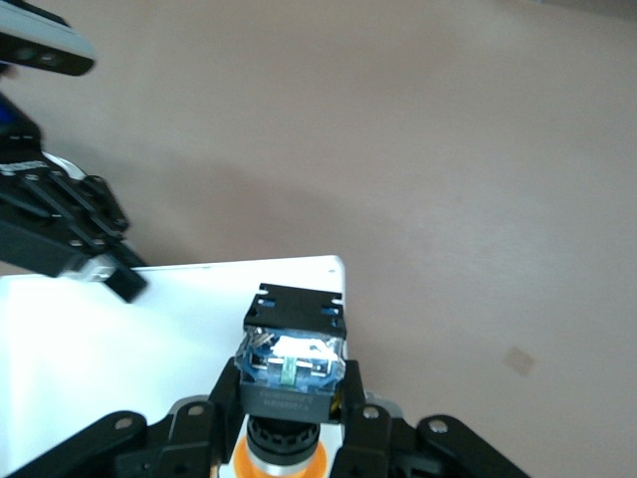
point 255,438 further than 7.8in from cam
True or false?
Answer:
False
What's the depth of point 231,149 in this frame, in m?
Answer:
0.50
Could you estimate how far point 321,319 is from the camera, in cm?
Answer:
14
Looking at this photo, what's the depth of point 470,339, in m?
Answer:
0.45
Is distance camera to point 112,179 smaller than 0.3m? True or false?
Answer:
False
